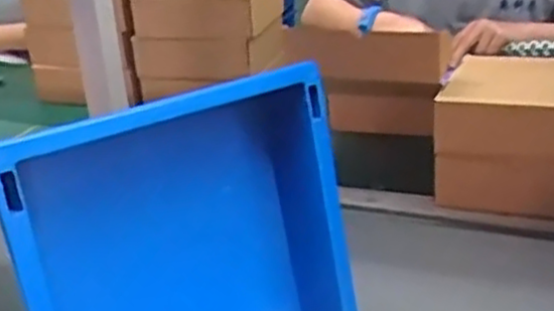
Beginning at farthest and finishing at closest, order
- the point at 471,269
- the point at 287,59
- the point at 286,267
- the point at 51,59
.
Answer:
the point at 51,59 > the point at 287,59 > the point at 471,269 > the point at 286,267

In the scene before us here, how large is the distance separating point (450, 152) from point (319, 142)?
1.672 ft

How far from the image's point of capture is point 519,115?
2.988 feet

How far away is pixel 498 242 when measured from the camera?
91.0cm

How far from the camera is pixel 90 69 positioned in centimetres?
102.8

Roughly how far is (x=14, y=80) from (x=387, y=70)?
87.7cm

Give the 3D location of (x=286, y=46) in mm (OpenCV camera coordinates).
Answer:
(13, -147, 1037)

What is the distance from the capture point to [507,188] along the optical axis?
96.2 cm

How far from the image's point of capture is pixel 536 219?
93.3cm

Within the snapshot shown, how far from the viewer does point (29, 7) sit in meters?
1.30

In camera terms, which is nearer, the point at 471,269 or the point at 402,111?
the point at 471,269

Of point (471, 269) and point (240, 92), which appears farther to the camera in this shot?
point (471, 269)

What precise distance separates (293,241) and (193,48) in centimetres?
77.4

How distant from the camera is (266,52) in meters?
1.09

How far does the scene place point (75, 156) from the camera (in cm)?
45.8

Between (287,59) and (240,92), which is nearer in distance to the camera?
(240,92)

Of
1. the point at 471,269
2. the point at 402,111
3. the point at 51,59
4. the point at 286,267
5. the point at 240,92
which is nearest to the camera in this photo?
the point at 240,92

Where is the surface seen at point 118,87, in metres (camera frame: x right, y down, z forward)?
(-0.213, -0.092, 1.035)

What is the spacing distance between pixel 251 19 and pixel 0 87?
637 millimetres

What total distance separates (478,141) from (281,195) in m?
0.48

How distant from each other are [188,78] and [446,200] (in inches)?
21.54

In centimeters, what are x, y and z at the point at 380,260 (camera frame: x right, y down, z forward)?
(11.7, 11.8, 85.1)

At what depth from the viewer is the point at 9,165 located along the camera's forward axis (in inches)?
15.15
